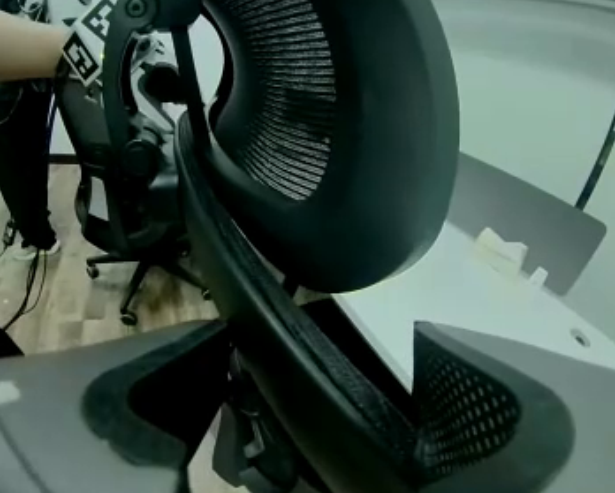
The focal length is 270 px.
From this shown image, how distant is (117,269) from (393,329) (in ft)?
4.725

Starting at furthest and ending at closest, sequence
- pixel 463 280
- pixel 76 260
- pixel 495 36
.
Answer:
pixel 76 260, pixel 495 36, pixel 463 280

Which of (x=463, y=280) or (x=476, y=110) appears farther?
(x=476, y=110)

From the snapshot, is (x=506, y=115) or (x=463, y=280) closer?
(x=463, y=280)

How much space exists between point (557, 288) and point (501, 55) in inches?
37.31

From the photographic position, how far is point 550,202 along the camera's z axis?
0.577 meters

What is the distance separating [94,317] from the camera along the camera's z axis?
1.046 m

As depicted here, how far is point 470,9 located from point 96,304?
2234mm

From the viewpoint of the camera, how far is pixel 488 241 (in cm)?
70.0

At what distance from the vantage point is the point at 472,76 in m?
0.908

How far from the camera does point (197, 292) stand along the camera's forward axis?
53.13 inches

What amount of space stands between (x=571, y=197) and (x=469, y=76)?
2.222 ft

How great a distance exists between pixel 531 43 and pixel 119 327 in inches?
82.35

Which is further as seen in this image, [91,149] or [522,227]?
[91,149]

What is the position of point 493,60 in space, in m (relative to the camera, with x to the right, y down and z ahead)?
(0.797, -0.759, 0.807)

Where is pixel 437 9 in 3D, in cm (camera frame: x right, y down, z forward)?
(66.2, -117.9, 93.6)

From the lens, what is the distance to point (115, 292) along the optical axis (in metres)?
1.187

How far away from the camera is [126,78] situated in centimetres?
22.7

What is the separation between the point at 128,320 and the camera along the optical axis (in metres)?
1.081

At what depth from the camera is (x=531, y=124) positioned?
0.766 metres

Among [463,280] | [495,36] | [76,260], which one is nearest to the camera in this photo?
[463,280]

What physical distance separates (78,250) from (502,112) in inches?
88.11

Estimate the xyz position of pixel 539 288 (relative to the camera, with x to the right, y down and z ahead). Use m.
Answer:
(0.660, 0.150, 0.626)
